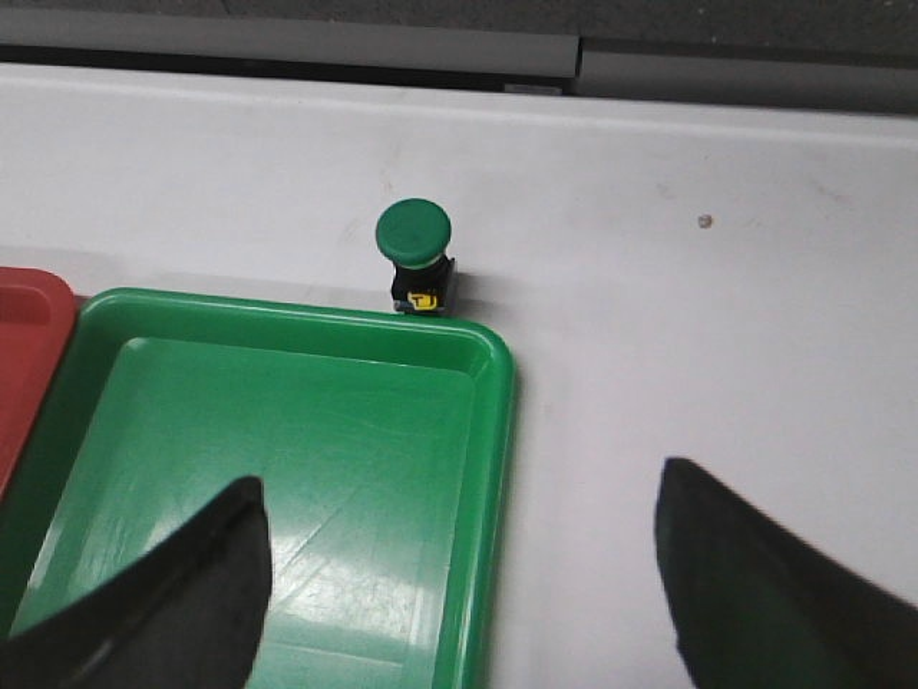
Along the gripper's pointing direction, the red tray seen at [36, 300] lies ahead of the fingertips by 287 mm.
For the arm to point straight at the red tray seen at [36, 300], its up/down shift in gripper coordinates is 57 mm down.
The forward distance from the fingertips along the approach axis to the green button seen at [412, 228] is 247 mm.
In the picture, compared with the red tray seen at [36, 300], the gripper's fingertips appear lower.
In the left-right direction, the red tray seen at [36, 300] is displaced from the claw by 244 mm left.
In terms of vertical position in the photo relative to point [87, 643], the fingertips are further up.
